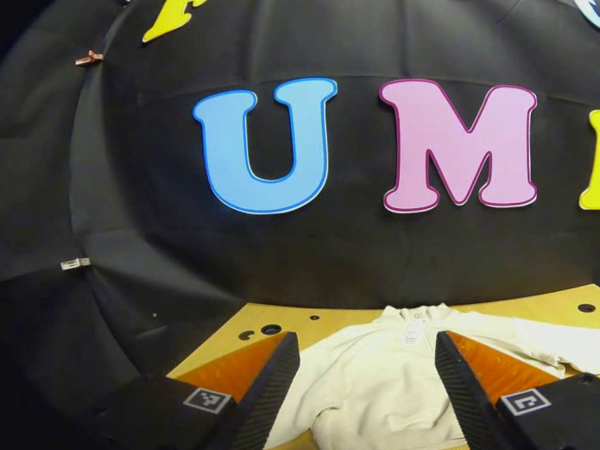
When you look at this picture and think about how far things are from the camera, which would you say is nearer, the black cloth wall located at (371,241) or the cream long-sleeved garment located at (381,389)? The cream long-sleeved garment
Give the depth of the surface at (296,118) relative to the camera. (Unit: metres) Around 0.543 m
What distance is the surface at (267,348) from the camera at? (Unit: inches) Around 5.4 in
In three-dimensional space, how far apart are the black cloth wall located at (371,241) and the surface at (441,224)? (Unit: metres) Around 0.162 m
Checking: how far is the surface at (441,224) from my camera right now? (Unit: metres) Around 0.536 m
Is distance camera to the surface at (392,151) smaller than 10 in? Nope
